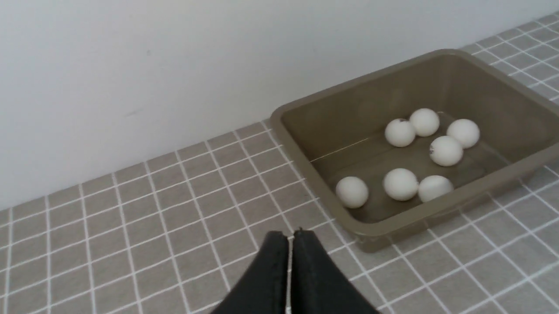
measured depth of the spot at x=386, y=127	57.2 cm.
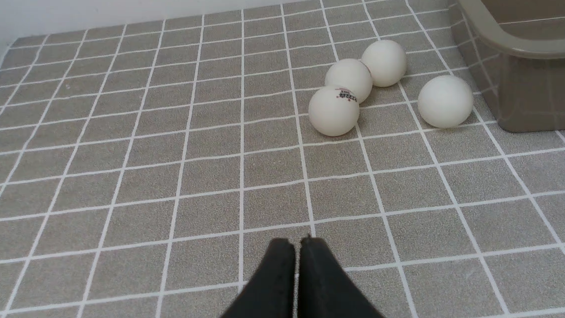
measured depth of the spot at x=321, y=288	8.8 cm.
